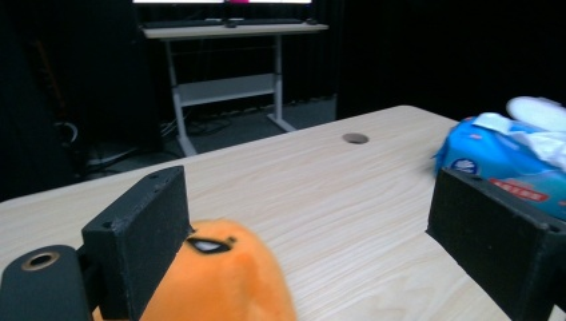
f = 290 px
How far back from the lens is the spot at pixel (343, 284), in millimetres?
272
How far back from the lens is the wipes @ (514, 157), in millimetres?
359
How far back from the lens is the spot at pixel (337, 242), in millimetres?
318
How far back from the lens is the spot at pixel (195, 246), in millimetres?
175
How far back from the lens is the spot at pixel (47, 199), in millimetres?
383
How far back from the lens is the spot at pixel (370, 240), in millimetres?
321
